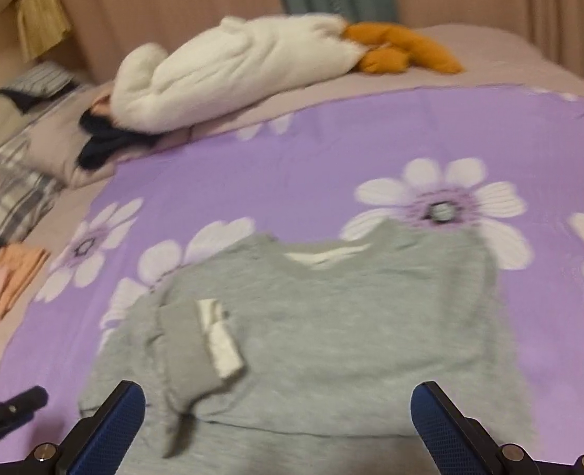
the spot at pixel column 208, row 422/the spot at pixel column 17, row 252 farther from lens: spot at pixel column 17, row 252
the spot at pixel column 377, row 124 depth from viewpoint (centimeters): 51.0
distance to the spot at pixel column 136, row 344 minus distance to the spot at pixel column 83, row 434 (centimeters): 19.3
range to the spot at pixel column 104, row 229 (centimeters): 53.8
